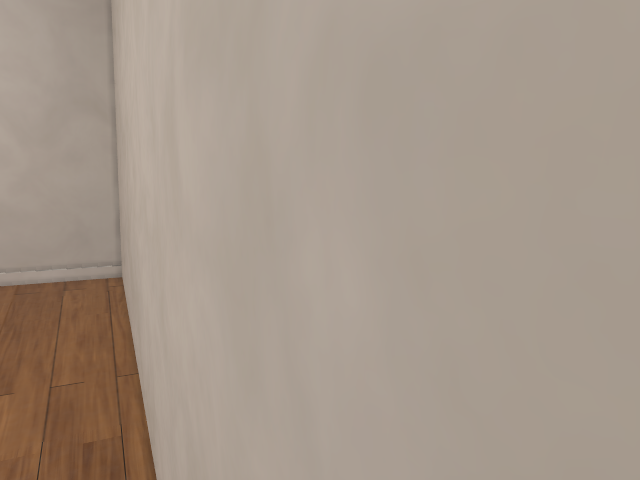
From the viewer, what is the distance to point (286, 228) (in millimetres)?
400

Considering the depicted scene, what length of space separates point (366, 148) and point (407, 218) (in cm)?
5.8

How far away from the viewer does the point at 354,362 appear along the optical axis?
11.91 inches

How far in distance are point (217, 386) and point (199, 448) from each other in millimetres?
239

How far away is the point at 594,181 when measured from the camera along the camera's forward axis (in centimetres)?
15.1

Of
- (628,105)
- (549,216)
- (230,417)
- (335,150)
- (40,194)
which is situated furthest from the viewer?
(40,194)

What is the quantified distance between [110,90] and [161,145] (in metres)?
2.391

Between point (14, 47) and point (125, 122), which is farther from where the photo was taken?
point (14, 47)

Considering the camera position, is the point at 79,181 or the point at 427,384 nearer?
the point at 427,384

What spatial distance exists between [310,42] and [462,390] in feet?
0.850

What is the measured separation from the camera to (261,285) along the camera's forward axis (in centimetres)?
47.0

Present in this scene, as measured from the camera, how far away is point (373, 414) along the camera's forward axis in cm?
28.4

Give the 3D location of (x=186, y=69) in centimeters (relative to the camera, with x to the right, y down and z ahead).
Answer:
(-22.4, -28.7, 77.9)

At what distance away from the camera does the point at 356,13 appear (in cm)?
28.0

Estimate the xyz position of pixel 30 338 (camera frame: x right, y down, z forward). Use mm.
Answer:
(-1576, 536, 2522)

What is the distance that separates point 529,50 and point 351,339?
0.651 ft

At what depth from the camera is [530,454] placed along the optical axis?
0.179 metres

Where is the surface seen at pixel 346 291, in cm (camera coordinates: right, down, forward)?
(1.8, 3.4, 30.8)

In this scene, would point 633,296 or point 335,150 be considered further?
point 335,150

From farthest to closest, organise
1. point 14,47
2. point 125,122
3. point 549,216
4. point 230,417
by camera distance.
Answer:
point 14,47 → point 125,122 → point 230,417 → point 549,216

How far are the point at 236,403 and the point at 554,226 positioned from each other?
50.5 centimetres

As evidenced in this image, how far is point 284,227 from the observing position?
405 mm

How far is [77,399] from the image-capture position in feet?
6.742
